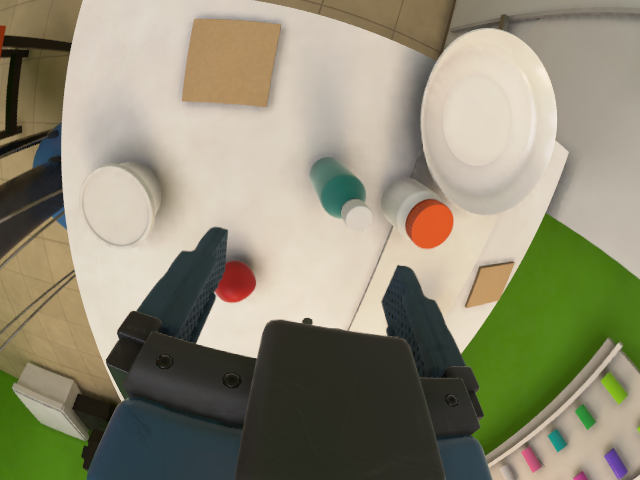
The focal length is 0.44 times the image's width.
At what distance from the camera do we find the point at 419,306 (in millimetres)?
124

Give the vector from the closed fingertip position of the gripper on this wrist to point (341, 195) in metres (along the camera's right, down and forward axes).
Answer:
(0.025, -0.055, 0.091)

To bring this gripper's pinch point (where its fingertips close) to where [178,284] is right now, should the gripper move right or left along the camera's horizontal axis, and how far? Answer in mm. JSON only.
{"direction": "left", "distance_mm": 48}

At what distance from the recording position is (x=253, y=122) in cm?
30.4

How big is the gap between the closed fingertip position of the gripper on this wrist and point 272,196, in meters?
0.214

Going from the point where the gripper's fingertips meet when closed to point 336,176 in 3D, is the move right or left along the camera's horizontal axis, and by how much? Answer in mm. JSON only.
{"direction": "right", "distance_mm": 21}

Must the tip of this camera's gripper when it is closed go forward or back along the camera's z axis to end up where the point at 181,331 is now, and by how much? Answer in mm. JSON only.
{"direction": "back", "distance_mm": 64}

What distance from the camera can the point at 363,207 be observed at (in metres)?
0.224

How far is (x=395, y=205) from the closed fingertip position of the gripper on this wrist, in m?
0.209

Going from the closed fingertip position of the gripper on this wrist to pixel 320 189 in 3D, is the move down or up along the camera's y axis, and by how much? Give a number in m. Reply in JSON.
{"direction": "up", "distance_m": 0.065}

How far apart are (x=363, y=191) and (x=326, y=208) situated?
3.9cm

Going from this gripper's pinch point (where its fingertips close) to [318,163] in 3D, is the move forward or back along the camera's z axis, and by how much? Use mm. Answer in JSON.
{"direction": "forward", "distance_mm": 166}

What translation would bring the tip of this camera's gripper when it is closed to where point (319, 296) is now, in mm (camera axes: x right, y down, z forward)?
(5, 73, 284)

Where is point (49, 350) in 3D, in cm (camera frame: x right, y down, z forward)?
(-204.9, 83.7, 132.2)

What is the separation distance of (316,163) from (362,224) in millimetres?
131

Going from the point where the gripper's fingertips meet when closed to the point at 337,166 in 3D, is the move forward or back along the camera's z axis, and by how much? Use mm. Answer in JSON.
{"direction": "forward", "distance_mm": 135}

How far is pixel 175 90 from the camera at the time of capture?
0.266 m

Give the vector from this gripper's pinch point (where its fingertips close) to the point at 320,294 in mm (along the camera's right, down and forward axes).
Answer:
(7, 70, 283)

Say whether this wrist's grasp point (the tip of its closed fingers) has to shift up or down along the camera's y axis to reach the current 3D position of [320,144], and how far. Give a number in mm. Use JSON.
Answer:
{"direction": "up", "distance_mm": 132}

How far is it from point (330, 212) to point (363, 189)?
0.126 ft
